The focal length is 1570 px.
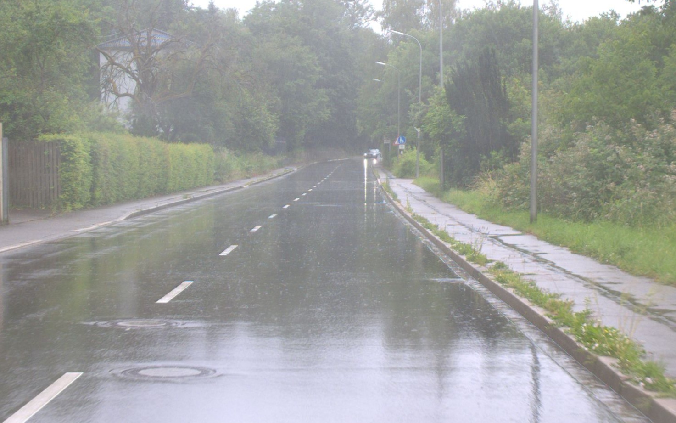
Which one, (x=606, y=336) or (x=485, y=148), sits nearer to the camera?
(x=606, y=336)

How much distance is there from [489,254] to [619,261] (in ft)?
7.09

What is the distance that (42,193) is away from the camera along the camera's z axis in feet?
146

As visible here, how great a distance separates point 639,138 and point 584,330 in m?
19.2

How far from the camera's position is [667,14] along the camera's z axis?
36813mm

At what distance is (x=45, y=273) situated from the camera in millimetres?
44653

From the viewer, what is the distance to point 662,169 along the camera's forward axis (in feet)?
100

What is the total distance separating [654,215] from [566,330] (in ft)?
50.0

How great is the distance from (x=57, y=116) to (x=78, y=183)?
2.37 meters

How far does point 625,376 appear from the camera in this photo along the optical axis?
10679 millimetres

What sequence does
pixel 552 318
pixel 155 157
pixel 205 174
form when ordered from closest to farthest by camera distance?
pixel 552 318, pixel 155 157, pixel 205 174

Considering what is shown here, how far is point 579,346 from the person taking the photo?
42.0ft

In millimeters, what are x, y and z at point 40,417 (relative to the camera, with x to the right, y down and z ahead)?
(-1800, 1235, 9531)

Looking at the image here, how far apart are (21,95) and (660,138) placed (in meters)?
21.3

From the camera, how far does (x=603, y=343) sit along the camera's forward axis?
12021 mm

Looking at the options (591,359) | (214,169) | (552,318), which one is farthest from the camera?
(214,169)

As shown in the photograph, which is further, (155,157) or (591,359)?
(155,157)

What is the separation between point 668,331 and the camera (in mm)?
13007

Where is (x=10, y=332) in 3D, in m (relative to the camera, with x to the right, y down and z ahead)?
(-7.72, 2.82, 37.12)

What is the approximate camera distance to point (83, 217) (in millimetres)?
40280

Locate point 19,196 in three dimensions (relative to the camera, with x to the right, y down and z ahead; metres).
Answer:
(-7.57, -0.35, 37.37)

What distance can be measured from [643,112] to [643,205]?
3.77 m

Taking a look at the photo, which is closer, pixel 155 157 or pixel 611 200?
pixel 611 200
